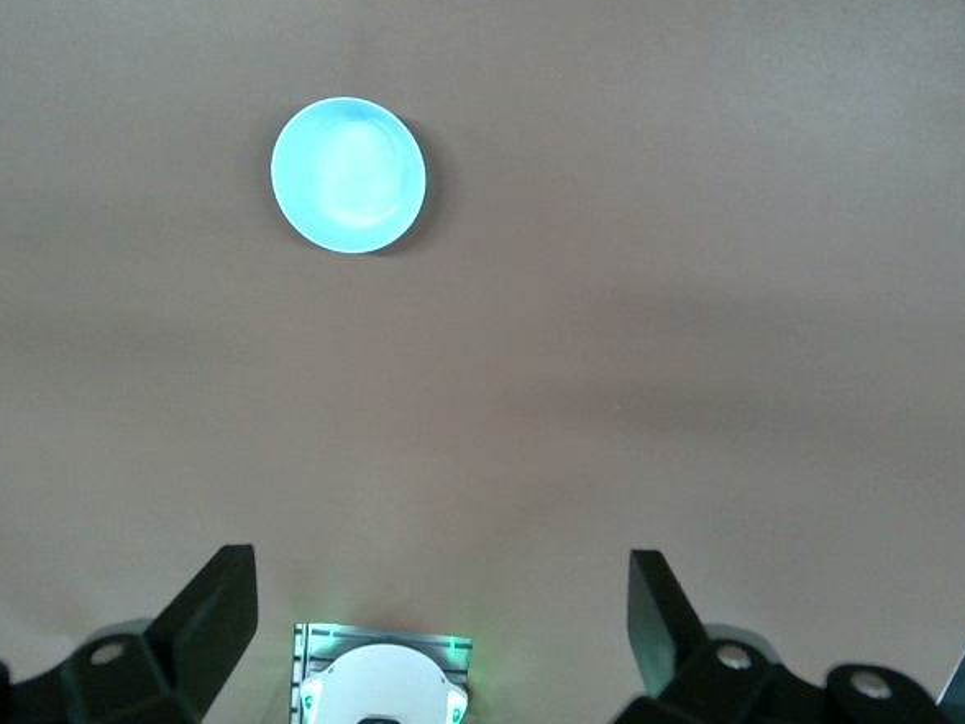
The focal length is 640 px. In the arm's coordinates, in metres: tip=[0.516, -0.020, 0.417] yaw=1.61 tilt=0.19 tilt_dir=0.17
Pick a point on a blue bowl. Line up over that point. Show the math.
Blue bowl: at (350, 174)
Spot straight below the gripper: (460, 257)
Error right in the picture ~ -0.091 m
Error up in the picture ~ 0.073 m
Picture right, in the arm's axes = (cos(yaw), sin(yaw)) = (cos(1.61), sin(1.61)) = (-0.039, 0.999)
Picture up, in the arm's axes = (-sin(yaw), cos(yaw)) = (-0.999, -0.039)
Move = error right * picture right + error up * picture up = -0.091 * (-0.039, 0.999) + 0.073 * (-0.999, -0.039) = (-0.069, -0.094) m
Target = tip + move = (0.516, -0.020) + (-0.069, -0.094) = (0.447, -0.114) m
Distance to move = sqrt((-0.069)**2 + (-0.094)**2) = 0.117 m
Lined up to begin with (within 0.02 m)? 0.117 >= 0.02, so no
